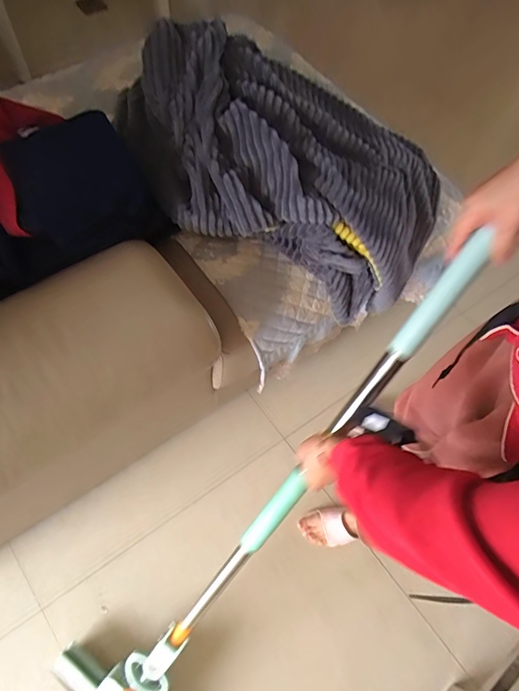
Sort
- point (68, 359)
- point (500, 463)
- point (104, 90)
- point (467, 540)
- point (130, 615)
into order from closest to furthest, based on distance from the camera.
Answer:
point (467, 540) → point (500, 463) → point (68, 359) → point (130, 615) → point (104, 90)

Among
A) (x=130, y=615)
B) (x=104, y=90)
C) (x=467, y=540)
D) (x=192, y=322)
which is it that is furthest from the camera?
(x=104, y=90)

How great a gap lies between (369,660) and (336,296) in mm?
945

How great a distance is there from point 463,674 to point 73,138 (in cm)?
154.1

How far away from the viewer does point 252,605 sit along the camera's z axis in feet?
3.395

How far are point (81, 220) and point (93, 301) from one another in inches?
7.10

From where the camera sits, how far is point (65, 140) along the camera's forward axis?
87.0 cm

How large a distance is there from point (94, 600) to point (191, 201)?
3.385 feet

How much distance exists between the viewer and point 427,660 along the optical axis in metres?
1.004

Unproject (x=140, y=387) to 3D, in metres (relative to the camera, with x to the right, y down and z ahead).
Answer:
(-0.238, 0.088, 0.814)

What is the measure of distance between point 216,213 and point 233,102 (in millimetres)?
232

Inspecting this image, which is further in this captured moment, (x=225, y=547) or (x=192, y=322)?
(x=225, y=547)

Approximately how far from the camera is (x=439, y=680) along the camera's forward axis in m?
0.987

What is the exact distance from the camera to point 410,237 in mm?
1119

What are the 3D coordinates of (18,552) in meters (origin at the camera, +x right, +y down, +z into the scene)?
(-0.646, 0.558, 1.019)

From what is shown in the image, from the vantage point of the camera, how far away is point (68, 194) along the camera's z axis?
33.69 inches

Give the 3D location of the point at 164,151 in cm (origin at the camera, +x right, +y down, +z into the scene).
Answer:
(-21.4, -42.4, 98.2)

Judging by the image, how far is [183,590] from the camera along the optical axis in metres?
1.030

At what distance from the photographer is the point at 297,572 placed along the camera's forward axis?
108.1cm

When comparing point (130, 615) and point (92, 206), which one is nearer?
point (92, 206)

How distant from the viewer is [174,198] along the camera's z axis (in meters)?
0.976

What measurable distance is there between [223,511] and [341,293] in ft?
2.241

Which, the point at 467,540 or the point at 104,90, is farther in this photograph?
the point at 104,90
